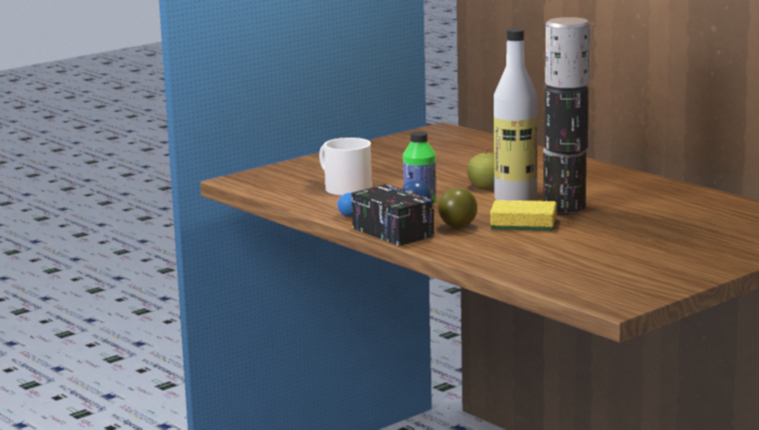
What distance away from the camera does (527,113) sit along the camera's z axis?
2.909 meters

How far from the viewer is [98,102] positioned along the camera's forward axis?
6726 millimetres

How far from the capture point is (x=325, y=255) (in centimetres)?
347.3

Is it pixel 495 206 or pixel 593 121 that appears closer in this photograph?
pixel 495 206

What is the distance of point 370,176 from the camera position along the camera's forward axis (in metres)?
3.054

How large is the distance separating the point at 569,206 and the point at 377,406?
3.150 ft

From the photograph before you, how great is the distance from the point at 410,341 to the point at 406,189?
860 millimetres

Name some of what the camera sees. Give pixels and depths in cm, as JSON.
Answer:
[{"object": "can", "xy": [566, 120], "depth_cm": 281.9}, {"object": "bottle", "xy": [420, 161], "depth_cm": 293.2}]

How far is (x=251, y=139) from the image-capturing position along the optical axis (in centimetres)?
328.3

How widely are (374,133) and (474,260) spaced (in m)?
0.874

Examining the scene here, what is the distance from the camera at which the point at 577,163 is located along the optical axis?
2854 millimetres

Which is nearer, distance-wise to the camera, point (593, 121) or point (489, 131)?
point (593, 121)

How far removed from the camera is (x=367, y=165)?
3.033 metres

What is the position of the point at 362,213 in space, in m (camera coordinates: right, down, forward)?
(-0.028, -0.002, 2.806)

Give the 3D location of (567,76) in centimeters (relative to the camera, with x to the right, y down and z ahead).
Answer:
(31.4, -23.1, 280.3)

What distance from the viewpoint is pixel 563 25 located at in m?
2.782

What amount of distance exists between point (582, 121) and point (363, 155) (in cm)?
41.9

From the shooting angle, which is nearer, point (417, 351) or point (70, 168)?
point (417, 351)
